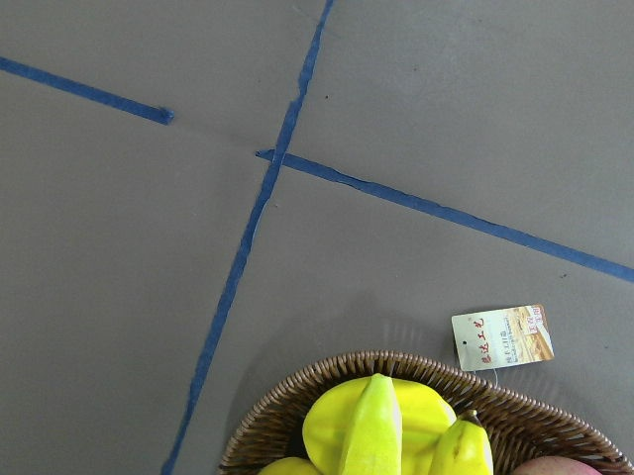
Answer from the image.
- Say the depth of the spot at pixel [140, 29].
[A] 23.6 cm
[B] 36.6 cm
[C] 15.3 cm
- B
- Depth of the spot at pixel [130, 130] from the viewer?
[A] 36.3 cm
[B] 16.7 cm
[C] 24.6 cm
[D] 11.3 cm
- A
- Please tell me the depth of the spot at pixel [92, 189] as seen from the camera.
[A] 71.6 cm
[B] 36.2 cm
- B
- Camera distance of the spot at pixel [326, 81]?
[A] 22.9 cm
[B] 36.4 cm
- B
- Tell me if the spot at pixel [597, 159] is beyond 80 cm from the camera.
[A] No
[B] Yes
- A
